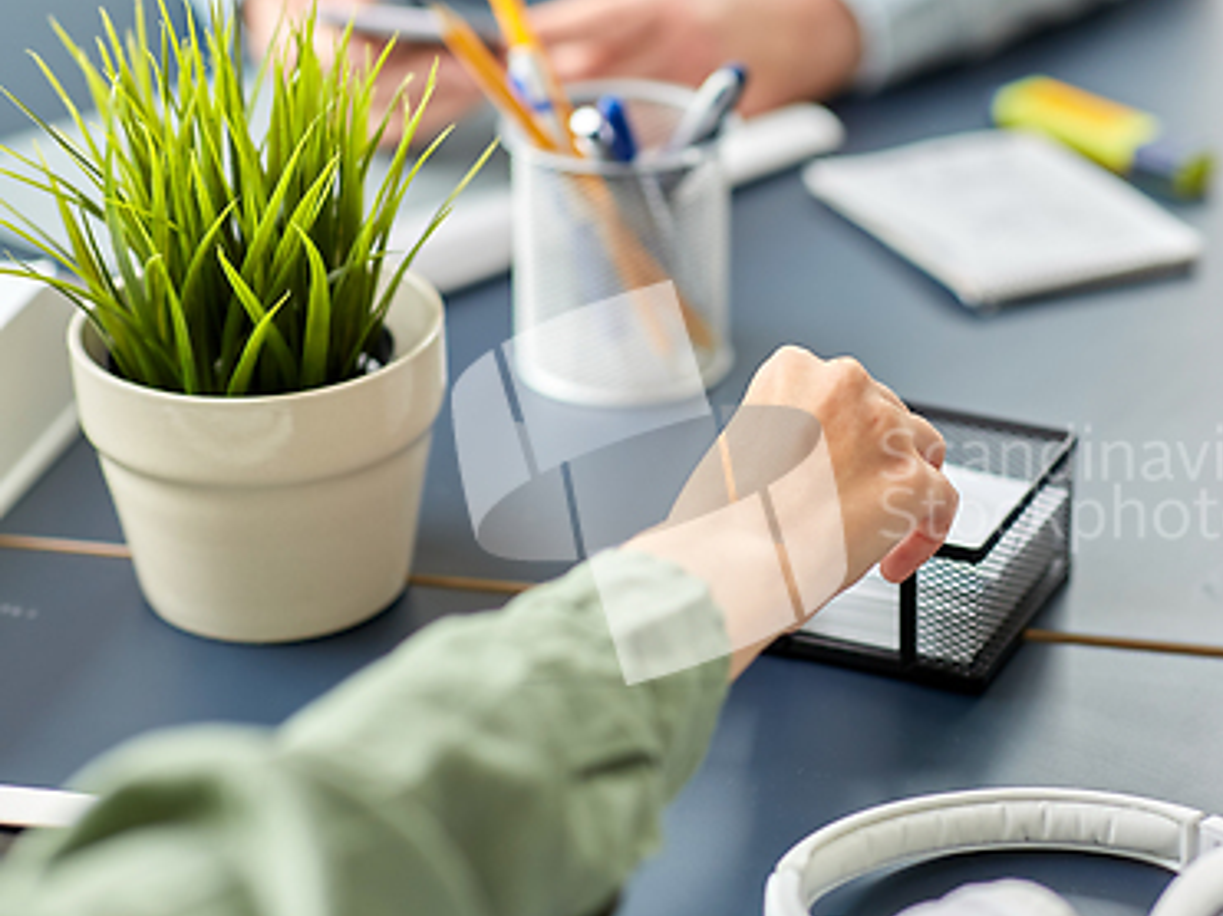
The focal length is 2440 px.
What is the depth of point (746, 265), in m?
1.046
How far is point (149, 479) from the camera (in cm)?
76.2
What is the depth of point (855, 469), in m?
0.726
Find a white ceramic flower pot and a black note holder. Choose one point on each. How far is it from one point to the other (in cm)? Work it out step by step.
White ceramic flower pot: pixel (271, 486), depth: about 75.6 cm
Black note holder: pixel (980, 578), depth: about 76.8 cm
Gap across the image: about 22.3 cm
Depth gap = 76.8 - 75.6 = 1.2 cm
Distance = sqrt(gap across the image^2 + depth gap^2) = sqrt(22.3^2 + 1.2^2) = 22.3 cm
